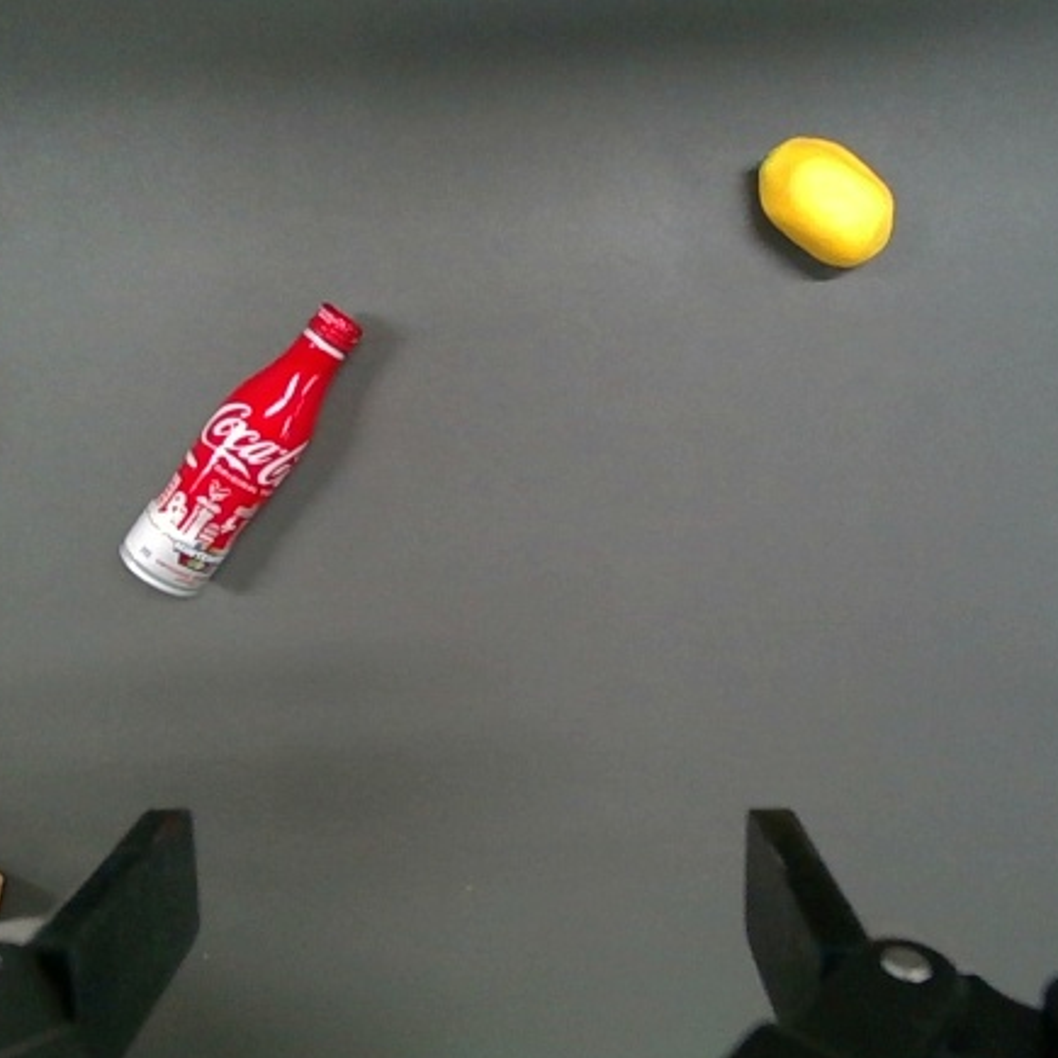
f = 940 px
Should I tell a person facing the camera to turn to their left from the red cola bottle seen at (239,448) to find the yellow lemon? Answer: yes
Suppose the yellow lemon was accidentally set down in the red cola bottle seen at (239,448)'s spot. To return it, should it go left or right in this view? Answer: right
